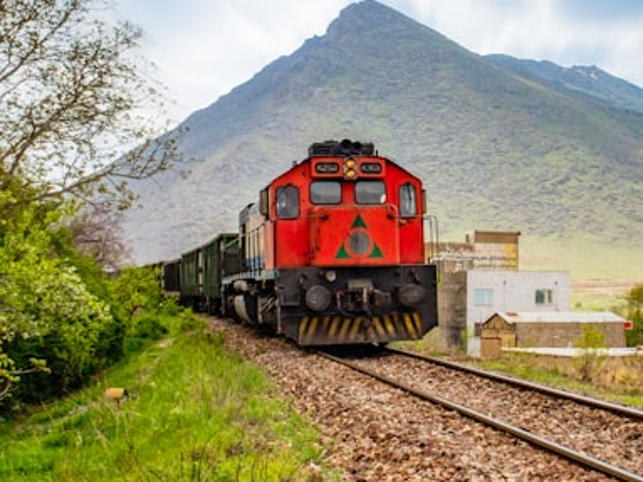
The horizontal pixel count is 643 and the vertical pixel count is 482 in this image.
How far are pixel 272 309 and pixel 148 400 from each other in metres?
7.91

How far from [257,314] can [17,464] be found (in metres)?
12.9

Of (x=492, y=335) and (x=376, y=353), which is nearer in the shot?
(x=376, y=353)

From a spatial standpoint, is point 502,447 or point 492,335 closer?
point 502,447

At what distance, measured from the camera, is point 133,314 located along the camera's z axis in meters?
30.2

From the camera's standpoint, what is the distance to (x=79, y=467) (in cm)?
1098

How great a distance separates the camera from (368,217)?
20790 mm

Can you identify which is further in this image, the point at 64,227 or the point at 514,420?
the point at 64,227

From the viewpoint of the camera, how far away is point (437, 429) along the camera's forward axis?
10.8 m

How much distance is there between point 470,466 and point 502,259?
68.9m

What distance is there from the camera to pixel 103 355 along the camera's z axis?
78.3 feet

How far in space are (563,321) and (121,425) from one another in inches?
1395

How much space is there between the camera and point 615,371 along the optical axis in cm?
2219

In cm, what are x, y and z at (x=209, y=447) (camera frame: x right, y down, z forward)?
(-116, 221, 994)

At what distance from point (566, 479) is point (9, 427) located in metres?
13.3

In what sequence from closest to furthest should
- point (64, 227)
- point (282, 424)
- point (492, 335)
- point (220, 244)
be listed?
point (282, 424) < point (64, 227) < point (220, 244) < point (492, 335)

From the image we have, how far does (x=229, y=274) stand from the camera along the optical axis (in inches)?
1211

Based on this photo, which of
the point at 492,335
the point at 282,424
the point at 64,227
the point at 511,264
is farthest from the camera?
the point at 511,264

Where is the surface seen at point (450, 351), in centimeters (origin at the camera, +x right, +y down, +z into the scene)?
(329, 280, 2256)

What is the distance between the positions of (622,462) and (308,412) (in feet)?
17.5

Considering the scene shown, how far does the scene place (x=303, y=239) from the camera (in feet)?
67.7

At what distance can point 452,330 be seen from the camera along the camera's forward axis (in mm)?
35688

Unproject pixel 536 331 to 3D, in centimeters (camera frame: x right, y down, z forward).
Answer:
(1072, 453, 4400)
